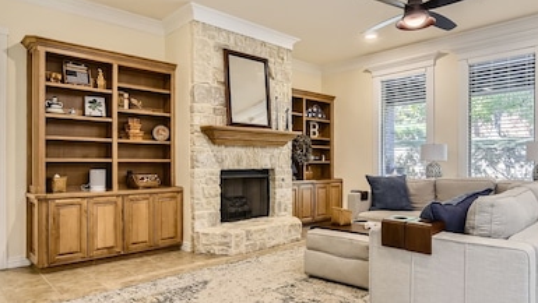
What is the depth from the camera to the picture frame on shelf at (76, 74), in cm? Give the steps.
Edges: (62, 73), (89, 73)
Physical size parallel to the image plane ≈ 31.9 cm
Size in the image = 89 - 62 = 27 px
Focal length ≈ 370 px
Distance from the camera = focal length × physical size / size in the image = 370 × 31.9 / 27 = 437.1 cm
